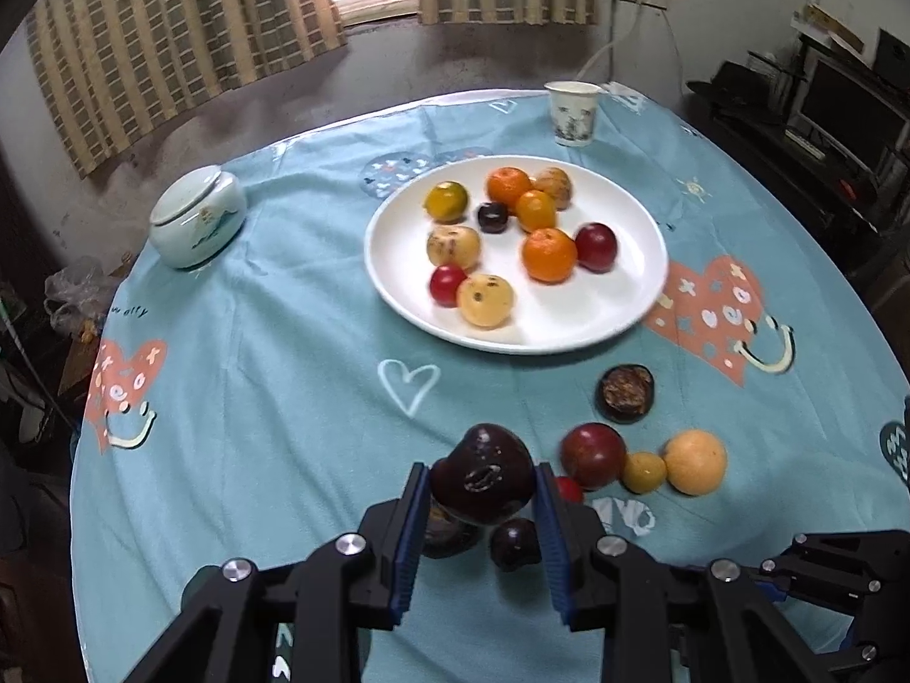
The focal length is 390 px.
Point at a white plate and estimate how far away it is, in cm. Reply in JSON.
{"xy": [581, 311], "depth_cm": 28.8}
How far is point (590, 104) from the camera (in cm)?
38.0
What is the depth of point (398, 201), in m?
0.33
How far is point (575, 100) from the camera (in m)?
0.38
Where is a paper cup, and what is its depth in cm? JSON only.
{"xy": [571, 99], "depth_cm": 37.5}
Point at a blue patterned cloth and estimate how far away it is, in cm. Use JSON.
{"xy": [289, 402], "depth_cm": 26.2}
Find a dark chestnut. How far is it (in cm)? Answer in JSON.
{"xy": [484, 481], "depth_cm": 10.7}
